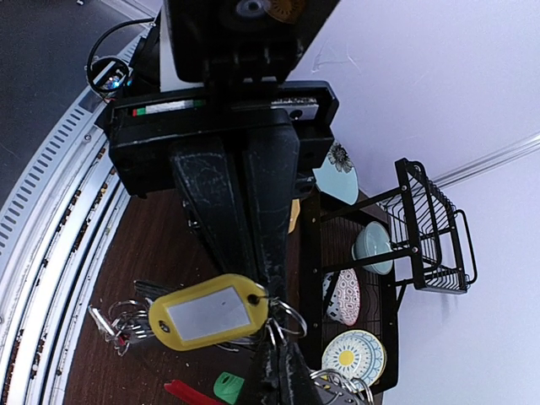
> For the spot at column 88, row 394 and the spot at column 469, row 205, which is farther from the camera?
the spot at column 469, row 205
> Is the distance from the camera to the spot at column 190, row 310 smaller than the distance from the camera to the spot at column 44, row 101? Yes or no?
yes
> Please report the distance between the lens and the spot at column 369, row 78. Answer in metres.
0.567 m
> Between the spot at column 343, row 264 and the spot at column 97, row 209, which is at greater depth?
the spot at column 343, row 264
